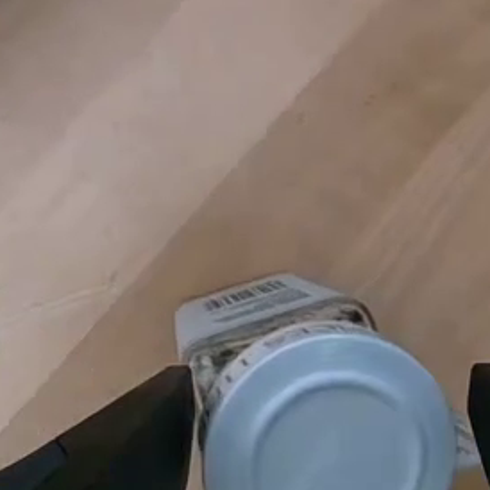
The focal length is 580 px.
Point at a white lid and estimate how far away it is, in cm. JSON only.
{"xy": [331, 435], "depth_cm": 9.5}
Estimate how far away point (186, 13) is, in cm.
18.4
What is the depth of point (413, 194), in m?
0.205
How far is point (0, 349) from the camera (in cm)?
18.6
